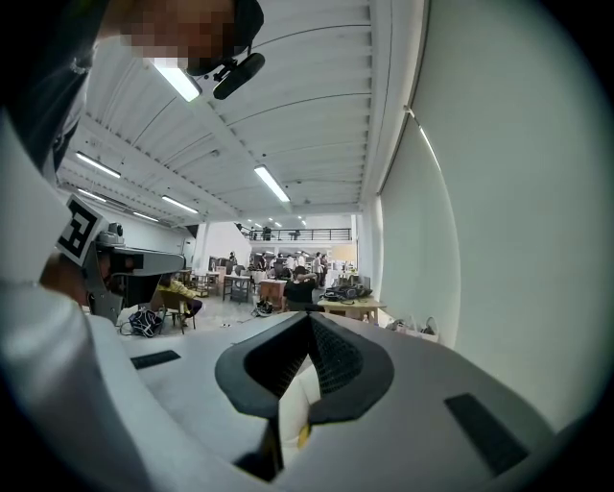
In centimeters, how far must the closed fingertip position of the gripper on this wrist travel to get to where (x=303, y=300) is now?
205.9

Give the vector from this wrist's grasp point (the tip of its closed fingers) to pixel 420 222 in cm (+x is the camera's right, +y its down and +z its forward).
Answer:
(103.3, -20.5, 100.1)

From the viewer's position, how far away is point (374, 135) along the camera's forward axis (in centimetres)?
144.3

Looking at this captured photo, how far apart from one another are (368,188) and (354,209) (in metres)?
1.11

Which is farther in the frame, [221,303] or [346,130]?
[221,303]

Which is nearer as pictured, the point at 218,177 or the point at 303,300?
the point at 303,300

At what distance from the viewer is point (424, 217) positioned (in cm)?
103.7

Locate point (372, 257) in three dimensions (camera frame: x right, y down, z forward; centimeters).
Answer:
(112.9, 29.8, 233.8)

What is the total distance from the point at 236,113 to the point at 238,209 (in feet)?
10.92

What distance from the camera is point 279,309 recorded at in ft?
10.97

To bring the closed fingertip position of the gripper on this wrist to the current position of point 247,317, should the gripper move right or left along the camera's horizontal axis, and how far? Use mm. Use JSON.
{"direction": "left", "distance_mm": 1231}

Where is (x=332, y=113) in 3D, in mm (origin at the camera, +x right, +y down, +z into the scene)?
(305, -1456, 1372)

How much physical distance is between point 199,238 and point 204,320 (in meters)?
3.17

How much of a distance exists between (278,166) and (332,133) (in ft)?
3.67

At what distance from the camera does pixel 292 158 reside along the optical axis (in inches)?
85.82

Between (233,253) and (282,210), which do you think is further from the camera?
(233,253)

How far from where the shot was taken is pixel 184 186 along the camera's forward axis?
2783mm

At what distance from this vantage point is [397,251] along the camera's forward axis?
65.23 inches

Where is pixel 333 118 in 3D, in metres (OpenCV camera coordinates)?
(0.326, -1.444, 1.438)

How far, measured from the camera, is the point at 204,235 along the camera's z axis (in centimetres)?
419.7

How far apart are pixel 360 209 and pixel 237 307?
13.124ft

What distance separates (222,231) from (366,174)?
4519 mm

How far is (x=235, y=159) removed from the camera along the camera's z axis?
2.19m

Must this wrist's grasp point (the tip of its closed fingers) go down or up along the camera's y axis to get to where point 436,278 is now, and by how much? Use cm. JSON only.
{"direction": "down", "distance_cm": 23.5}

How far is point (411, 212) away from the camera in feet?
4.23

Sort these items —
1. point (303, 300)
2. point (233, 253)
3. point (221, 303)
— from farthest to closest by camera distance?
point (233, 253), point (221, 303), point (303, 300)

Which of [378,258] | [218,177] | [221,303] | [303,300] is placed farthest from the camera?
[221,303]
